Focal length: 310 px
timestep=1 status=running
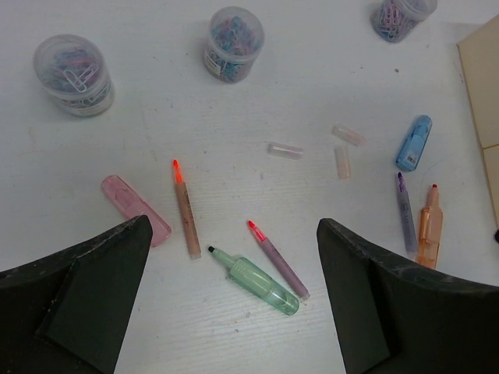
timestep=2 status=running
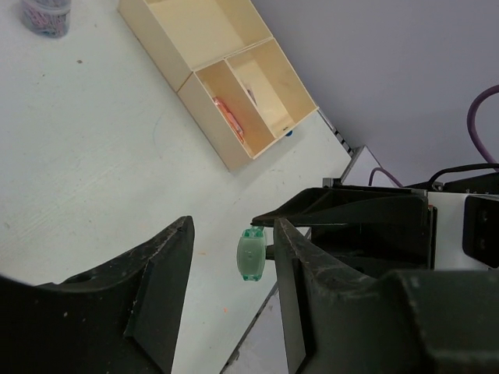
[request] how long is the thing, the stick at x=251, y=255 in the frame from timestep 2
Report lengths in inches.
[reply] Maybe 1.1 in.
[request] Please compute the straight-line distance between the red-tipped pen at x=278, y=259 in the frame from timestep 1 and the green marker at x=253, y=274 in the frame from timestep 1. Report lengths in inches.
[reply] They're about 1.3 in apart.
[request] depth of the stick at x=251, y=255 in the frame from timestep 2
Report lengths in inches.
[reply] About 6.1 in.
